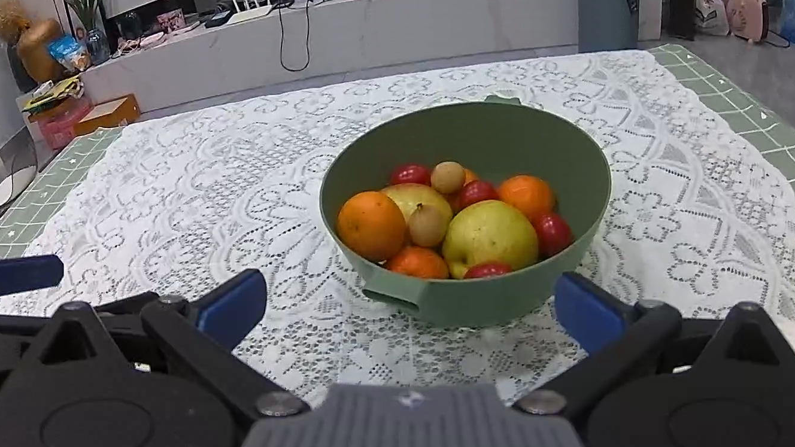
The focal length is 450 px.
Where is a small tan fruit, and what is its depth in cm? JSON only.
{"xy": [427, 222], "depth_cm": 29.1}
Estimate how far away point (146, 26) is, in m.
2.042
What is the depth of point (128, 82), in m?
1.879
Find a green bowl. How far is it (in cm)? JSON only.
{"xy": [500, 139], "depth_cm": 37.9}
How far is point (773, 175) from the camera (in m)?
0.351
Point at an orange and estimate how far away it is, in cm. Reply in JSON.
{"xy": [370, 225], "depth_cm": 27.7}
